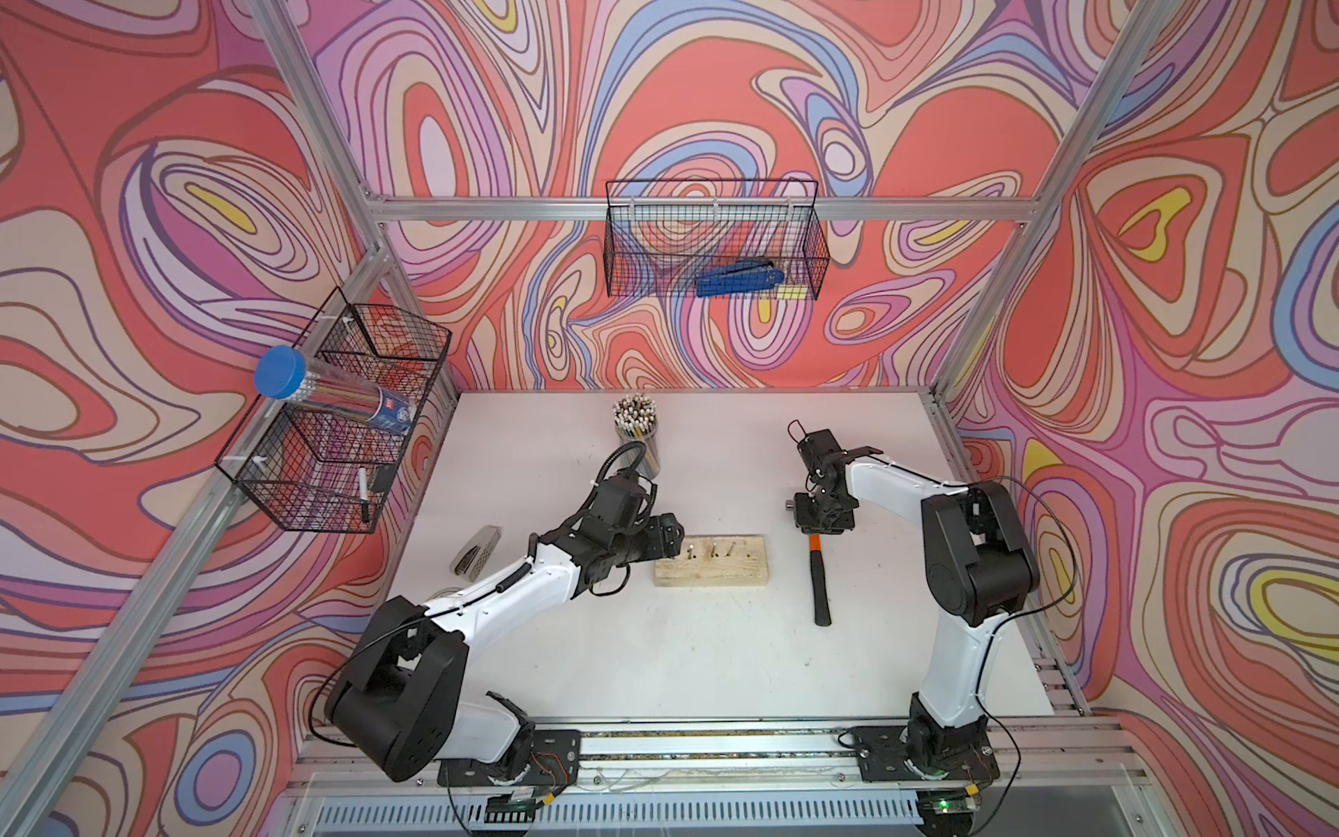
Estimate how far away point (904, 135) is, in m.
0.849
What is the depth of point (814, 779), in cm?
74.1
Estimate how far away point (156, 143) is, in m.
0.554
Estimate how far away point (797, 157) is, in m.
0.877
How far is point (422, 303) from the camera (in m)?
1.070
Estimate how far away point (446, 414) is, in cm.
123.0
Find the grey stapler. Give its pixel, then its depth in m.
(471, 556), 0.926 m
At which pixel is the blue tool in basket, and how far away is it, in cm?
(763, 275), 87.9 cm
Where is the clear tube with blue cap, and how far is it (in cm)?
(286, 372), 62.6 cm
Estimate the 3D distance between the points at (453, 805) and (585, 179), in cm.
99.2
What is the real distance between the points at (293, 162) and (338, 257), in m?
0.143
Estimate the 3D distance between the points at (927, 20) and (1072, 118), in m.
0.297
